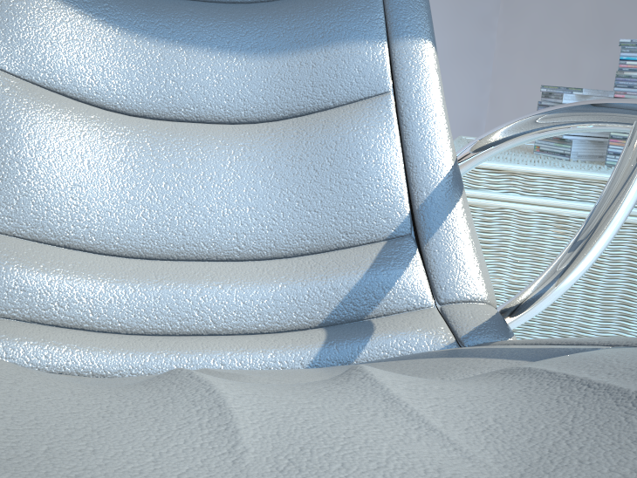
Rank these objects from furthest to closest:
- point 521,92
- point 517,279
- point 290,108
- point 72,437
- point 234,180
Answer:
point 521,92 > point 517,279 > point 290,108 > point 234,180 > point 72,437

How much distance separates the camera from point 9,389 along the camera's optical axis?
38 cm

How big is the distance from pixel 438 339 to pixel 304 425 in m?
0.49

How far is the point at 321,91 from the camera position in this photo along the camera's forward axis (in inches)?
39.9

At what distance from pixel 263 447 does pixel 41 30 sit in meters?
0.75

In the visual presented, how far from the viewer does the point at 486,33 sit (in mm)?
3905

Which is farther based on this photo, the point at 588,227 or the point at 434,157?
the point at 434,157

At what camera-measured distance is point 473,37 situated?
12.8 feet

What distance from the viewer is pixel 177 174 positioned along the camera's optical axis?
92 centimetres

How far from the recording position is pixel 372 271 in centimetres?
90

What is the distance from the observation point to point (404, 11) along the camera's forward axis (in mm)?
1072

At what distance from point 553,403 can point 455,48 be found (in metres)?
3.66

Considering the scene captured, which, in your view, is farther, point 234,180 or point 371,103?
point 371,103

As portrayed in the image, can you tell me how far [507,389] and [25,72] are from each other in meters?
0.70

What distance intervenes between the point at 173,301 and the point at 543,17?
311 centimetres

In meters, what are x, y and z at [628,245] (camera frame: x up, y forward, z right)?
(-0.01, 1.64, 0.65)

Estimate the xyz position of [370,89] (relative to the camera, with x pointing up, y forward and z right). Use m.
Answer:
(0.20, 1.02, 0.07)

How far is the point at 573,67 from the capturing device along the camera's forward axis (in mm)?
3284

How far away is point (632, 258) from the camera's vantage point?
5.39ft

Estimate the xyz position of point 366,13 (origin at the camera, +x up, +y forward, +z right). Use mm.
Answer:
(312, 1063, 66)

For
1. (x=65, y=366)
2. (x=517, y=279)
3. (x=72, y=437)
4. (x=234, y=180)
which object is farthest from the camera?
(x=517, y=279)

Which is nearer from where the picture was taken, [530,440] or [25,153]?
[530,440]
